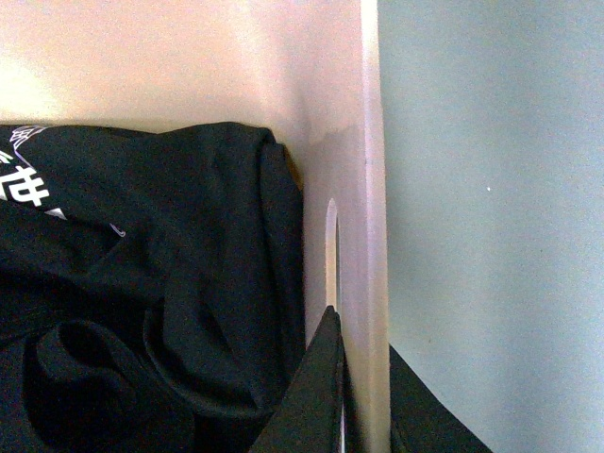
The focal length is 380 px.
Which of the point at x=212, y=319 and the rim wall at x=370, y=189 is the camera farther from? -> the point at x=212, y=319
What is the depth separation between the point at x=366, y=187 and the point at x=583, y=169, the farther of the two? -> 28.4 centimetres
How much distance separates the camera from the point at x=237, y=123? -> 20.5 centimetres
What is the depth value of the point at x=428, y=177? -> 35.8 centimetres
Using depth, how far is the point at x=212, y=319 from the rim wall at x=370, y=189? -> 14.6 centimetres
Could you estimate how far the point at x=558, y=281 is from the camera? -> 34.4 centimetres
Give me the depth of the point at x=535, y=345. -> 34.0 centimetres
